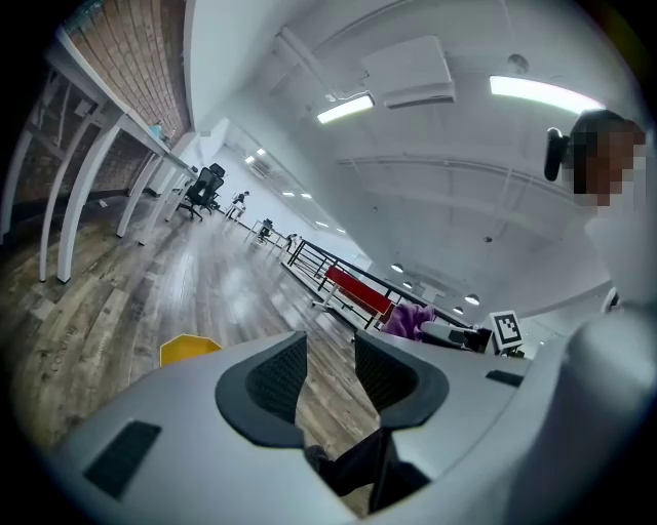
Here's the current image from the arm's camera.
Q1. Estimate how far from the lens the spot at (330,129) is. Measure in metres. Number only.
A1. 3.05

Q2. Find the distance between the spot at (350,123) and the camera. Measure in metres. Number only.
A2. 2.62

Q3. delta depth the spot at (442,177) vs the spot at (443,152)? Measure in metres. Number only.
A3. 0.52

